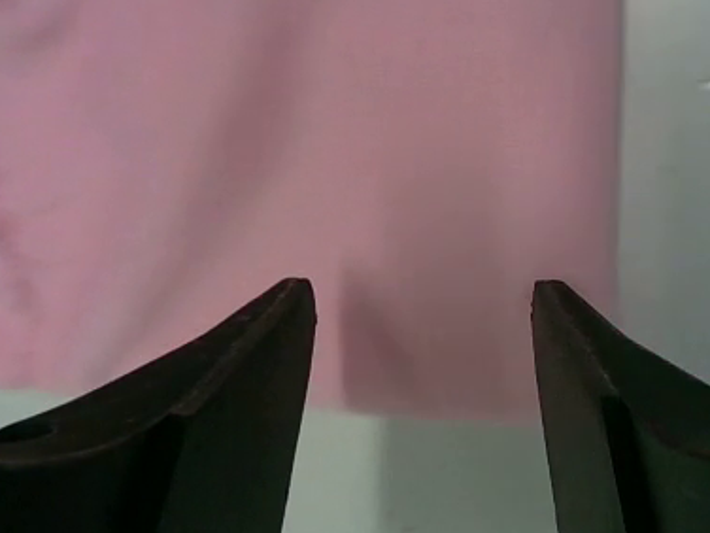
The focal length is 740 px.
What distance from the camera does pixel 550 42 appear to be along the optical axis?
152 mm

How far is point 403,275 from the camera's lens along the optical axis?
0.603 feet

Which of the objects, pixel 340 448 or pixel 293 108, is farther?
pixel 340 448

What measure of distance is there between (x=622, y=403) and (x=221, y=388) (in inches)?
1.91

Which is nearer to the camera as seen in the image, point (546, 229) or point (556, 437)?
point (556, 437)

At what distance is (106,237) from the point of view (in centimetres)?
21.6

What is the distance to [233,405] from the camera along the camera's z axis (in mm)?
100

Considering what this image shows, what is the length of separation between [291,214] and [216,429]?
0.10 m

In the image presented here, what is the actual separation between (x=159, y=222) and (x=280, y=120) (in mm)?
49

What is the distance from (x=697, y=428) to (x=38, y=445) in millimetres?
64

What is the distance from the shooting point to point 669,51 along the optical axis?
0.14 meters

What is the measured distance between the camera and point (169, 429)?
0.08 m

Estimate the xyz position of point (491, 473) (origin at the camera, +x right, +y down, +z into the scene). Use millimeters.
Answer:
(36, 54, 194)

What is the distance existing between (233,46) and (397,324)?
0.259 feet

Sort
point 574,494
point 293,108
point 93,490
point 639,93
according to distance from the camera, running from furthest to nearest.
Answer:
point 293,108
point 639,93
point 574,494
point 93,490

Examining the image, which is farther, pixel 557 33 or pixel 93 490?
pixel 557 33

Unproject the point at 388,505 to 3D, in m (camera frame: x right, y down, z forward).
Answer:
(0.010, 0.067, 0.210)

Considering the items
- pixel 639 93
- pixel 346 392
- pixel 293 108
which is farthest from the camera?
pixel 346 392

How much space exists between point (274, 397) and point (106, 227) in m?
0.11

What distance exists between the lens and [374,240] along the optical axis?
0.602 ft

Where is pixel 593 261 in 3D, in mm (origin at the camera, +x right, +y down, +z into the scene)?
(55, -1, 164)

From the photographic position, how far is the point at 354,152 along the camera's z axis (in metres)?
0.18

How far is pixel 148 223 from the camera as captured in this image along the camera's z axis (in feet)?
0.68
